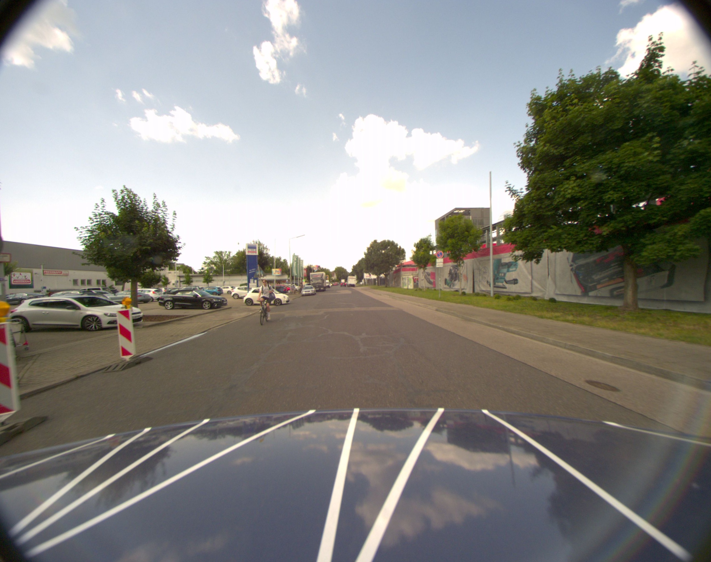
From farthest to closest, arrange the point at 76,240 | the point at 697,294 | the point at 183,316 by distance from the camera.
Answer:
the point at 183,316 → the point at 76,240 → the point at 697,294

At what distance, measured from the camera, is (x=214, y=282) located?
3096 inches

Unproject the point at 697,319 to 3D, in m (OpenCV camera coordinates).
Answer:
(11.77, 1.21, 8.63)

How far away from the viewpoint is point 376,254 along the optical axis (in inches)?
2021

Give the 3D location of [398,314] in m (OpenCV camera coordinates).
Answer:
(2.26, 1.68, 13.53)

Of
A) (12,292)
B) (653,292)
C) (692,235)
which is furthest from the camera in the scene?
(12,292)

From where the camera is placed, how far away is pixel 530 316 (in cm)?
1081

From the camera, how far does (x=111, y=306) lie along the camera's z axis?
1110 centimetres

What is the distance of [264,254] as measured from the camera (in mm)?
30766

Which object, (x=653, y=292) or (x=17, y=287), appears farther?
(x=17, y=287)

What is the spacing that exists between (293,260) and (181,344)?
38905 mm

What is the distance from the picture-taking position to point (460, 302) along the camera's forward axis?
1810 cm

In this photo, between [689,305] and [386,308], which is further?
[386,308]

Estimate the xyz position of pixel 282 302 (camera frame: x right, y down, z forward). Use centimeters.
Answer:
(-600, 150, 2023)

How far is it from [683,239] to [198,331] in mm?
15765

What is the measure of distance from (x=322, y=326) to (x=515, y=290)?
599 inches

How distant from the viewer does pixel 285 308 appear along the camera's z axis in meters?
17.9

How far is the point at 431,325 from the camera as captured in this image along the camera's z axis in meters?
10.2

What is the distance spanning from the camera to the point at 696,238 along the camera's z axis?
256 inches

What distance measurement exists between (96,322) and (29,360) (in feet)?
11.3

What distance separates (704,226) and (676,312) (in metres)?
4.87

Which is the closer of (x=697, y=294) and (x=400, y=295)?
(x=697, y=294)

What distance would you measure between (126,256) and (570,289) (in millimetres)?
22885
